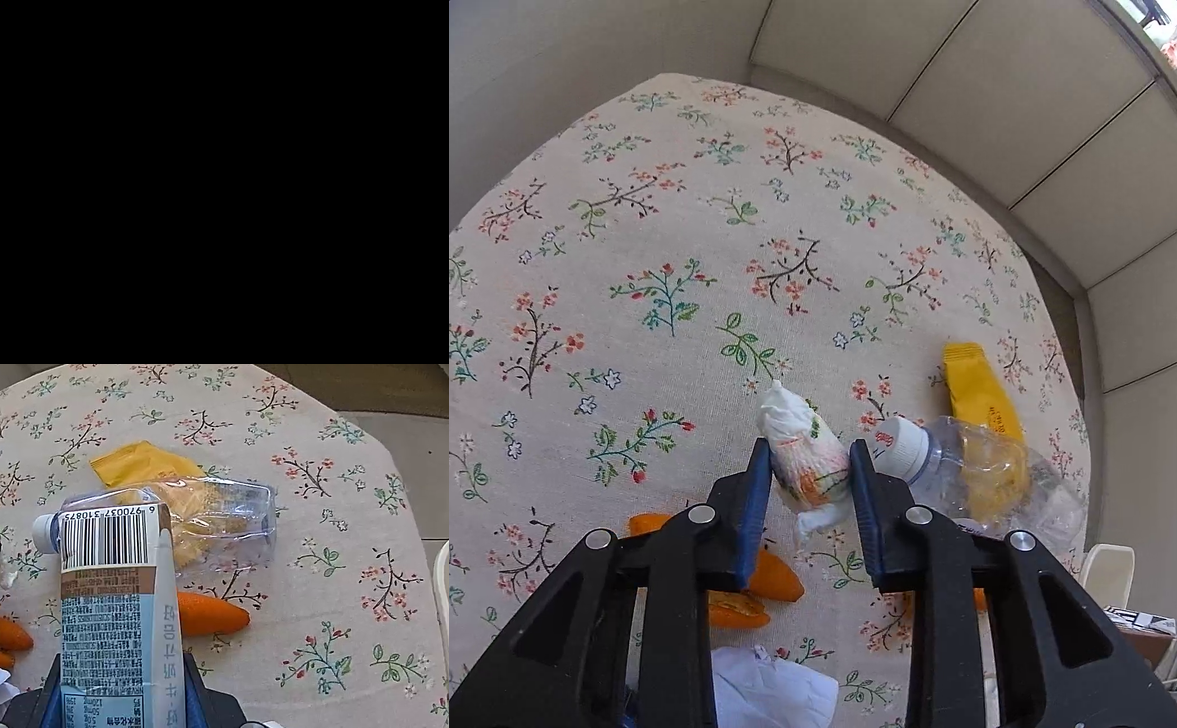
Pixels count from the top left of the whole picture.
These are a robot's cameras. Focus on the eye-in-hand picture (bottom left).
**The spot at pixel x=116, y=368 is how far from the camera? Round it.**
39 cm

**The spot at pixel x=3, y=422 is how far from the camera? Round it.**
37 cm

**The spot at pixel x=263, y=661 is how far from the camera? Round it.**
22 cm

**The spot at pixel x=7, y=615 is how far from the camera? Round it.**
25 cm

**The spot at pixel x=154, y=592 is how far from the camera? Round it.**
10 cm

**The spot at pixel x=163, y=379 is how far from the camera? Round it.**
37 cm

